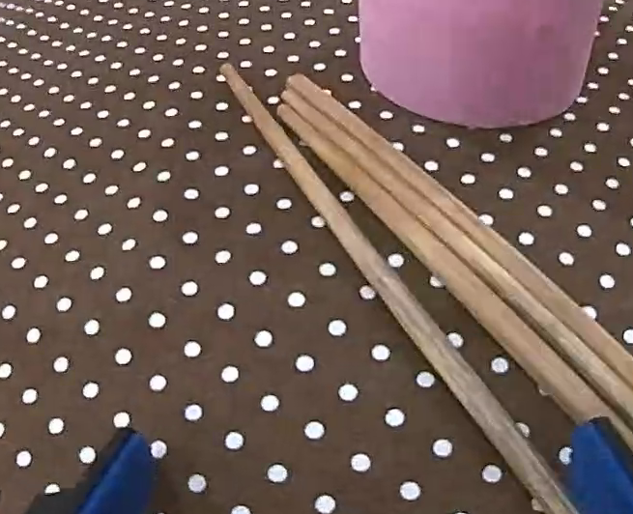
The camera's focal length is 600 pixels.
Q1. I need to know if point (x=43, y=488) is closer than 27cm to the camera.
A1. Yes

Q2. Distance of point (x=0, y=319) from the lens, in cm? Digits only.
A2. 14.5

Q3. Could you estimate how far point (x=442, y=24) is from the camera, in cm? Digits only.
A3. 15.7

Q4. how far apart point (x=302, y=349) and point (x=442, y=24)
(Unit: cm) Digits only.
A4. 9.7

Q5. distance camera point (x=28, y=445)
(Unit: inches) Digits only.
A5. 4.8

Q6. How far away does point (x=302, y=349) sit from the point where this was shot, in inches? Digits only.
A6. 5.3

